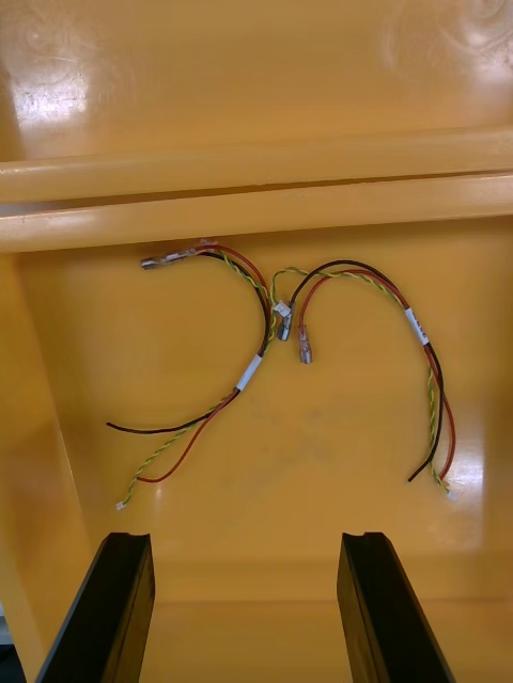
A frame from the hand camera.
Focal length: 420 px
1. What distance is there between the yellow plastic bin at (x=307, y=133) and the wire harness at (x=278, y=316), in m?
Roughly 0.09 m.
